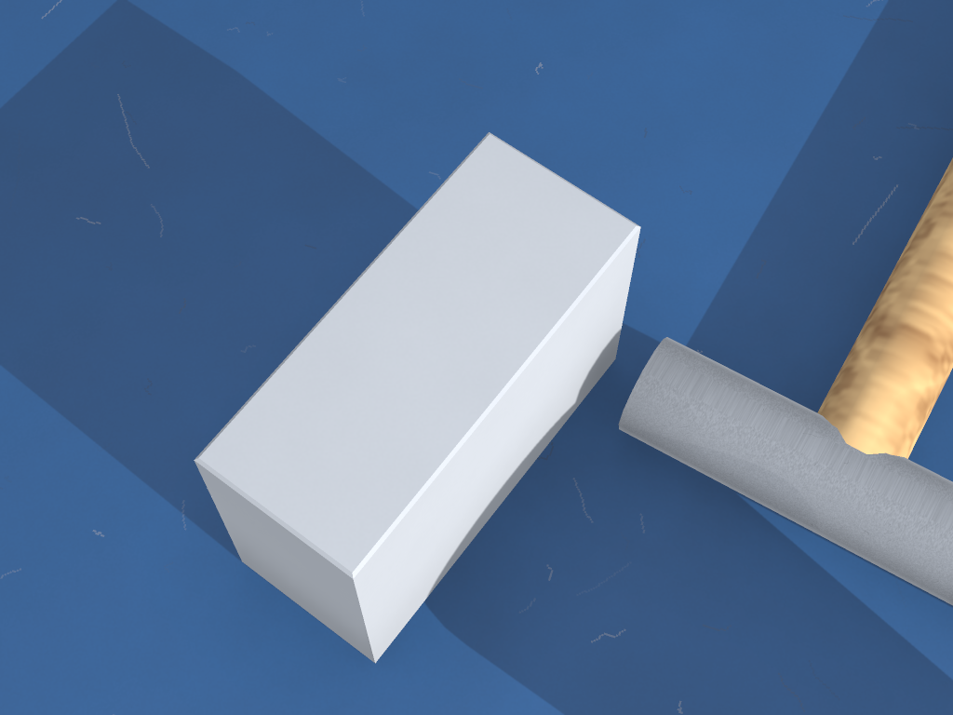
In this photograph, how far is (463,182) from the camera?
13.25 inches

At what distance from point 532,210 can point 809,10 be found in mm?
162

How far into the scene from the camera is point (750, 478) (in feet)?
1.18

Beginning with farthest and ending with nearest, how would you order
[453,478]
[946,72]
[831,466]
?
[946,72]
[831,466]
[453,478]

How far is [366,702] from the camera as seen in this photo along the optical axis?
1.165 ft

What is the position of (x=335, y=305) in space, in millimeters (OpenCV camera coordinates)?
(-31, -11, 322)

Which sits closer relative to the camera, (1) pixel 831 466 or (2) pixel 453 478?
(2) pixel 453 478

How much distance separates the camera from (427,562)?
34.4 centimetres

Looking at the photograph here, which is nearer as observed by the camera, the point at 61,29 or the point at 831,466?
the point at 831,466

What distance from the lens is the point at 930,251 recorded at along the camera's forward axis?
382 mm

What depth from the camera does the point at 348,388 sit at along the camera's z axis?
0.31 meters

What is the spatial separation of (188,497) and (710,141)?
18.1cm

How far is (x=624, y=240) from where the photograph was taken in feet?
1.08

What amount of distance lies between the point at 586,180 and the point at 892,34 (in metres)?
0.11

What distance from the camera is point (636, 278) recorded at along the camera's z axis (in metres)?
0.41

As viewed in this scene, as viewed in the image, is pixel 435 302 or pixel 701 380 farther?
pixel 701 380

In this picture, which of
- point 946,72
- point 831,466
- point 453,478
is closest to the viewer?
point 453,478

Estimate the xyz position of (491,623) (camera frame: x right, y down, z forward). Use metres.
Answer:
(0.004, 0.066, 0.363)

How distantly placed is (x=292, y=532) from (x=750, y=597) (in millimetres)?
128

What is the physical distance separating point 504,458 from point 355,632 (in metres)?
0.05

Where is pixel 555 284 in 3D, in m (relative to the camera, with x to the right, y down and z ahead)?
(0.018, -0.016, 0.325)

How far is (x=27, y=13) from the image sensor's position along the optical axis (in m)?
0.45

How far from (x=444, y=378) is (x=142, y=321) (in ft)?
0.40
